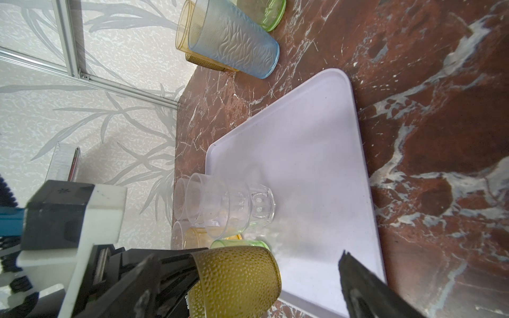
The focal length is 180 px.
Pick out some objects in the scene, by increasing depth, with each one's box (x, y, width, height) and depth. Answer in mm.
- light purple tray: [206, 69, 179, 249], 249 mm
- clear plastic cup: [188, 0, 92, 79], 250 mm

